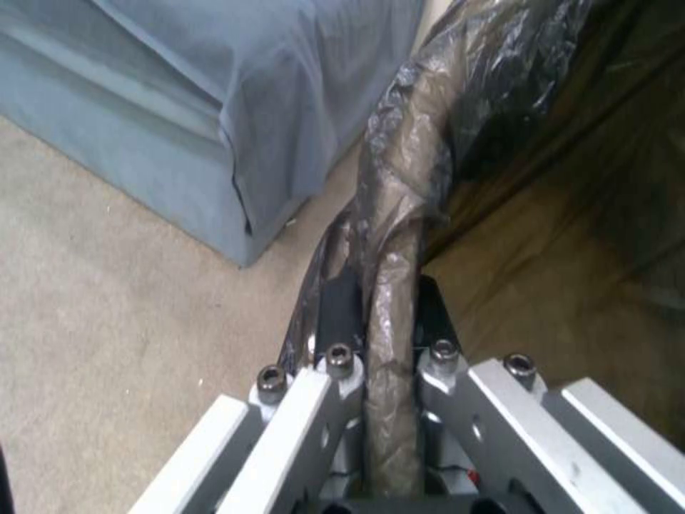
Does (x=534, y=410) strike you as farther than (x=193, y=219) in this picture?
No

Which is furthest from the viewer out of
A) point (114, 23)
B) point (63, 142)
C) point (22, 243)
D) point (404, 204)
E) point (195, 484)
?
point (63, 142)

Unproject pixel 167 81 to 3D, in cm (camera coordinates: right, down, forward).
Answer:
(-20.0, -15.3, 39.6)

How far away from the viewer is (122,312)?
0.521 meters

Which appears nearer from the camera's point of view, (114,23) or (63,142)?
(114,23)

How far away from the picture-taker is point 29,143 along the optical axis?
0.702m

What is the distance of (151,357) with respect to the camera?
491 mm

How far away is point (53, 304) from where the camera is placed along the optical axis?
0.515 meters

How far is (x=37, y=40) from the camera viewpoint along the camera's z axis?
509 millimetres

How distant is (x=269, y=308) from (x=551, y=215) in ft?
1.431

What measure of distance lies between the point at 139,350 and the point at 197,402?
0.110 meters

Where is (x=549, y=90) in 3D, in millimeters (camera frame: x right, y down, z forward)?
(73, -46, 125)

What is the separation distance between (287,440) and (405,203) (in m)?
0.064

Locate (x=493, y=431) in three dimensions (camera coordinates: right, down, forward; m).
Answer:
(0.035, 0.029, 0.082)

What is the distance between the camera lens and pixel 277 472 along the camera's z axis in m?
0.072

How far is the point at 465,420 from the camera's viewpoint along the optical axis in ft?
0.302

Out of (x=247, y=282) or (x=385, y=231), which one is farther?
(x=247, y=282)

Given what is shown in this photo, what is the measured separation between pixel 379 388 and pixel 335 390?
14 millimetres

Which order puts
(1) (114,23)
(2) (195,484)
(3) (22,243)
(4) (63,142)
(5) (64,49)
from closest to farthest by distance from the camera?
(2) (195,484) → (1) (114,23) → (5) (64,49) → (3) (22,243) → (4) (63,142)

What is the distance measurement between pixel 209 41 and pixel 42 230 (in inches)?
17.97

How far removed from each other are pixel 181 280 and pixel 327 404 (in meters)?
0.537

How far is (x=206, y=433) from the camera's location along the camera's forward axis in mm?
83

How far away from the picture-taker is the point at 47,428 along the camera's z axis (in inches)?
16.72
